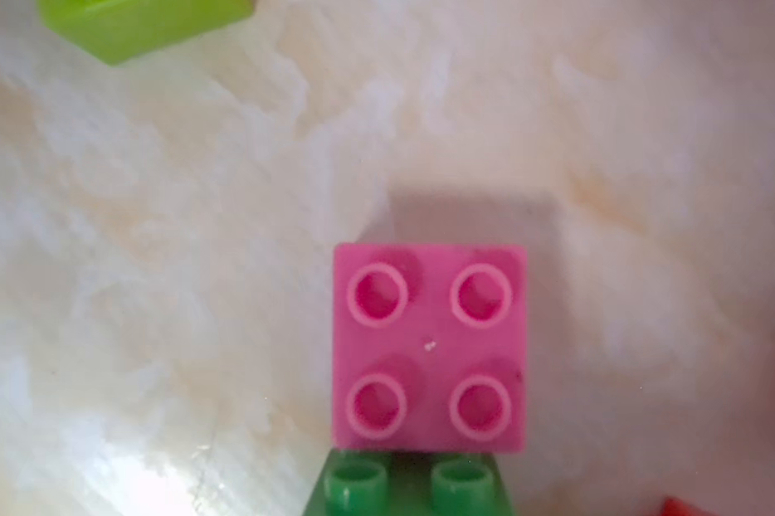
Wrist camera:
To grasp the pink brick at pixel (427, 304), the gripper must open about 3 centimeters.
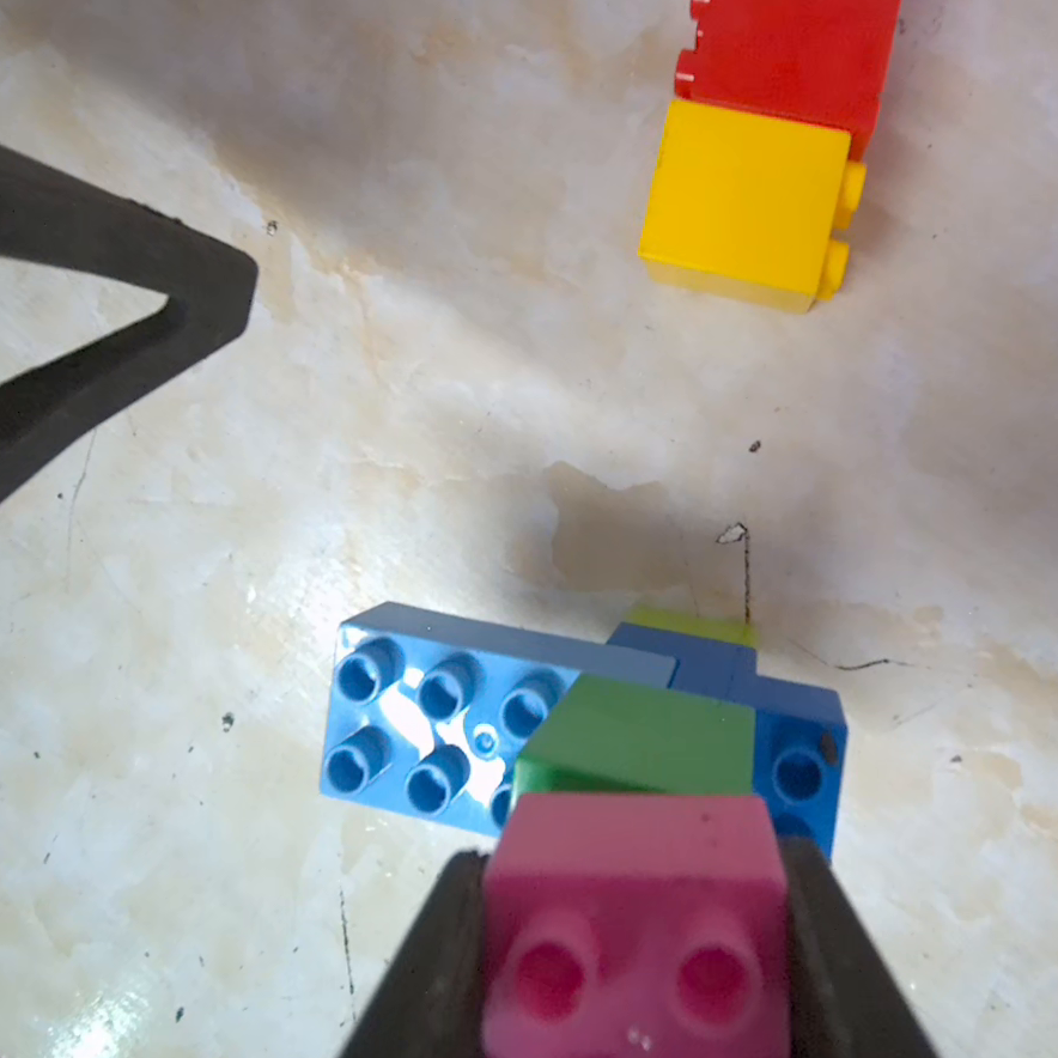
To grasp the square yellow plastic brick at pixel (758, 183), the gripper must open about 4 centimeters.
